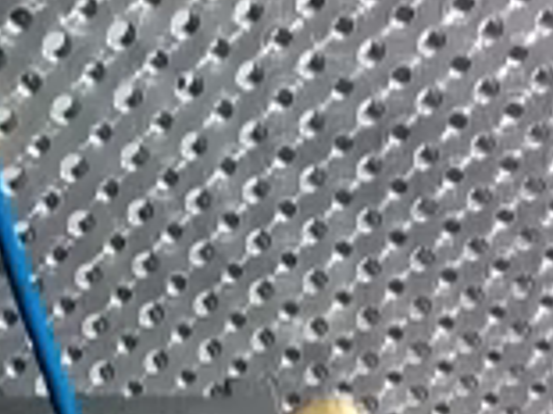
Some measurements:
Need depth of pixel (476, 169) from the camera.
It's 39 centimeters away.
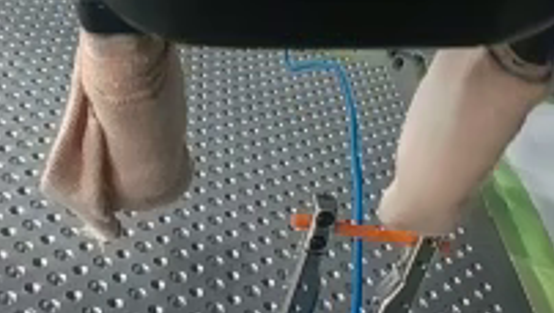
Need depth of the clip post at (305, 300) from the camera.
It's 21 centimeters away.
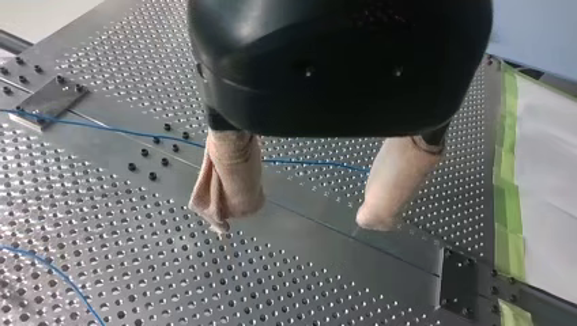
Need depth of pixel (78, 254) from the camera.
It's 47 centimeters away.
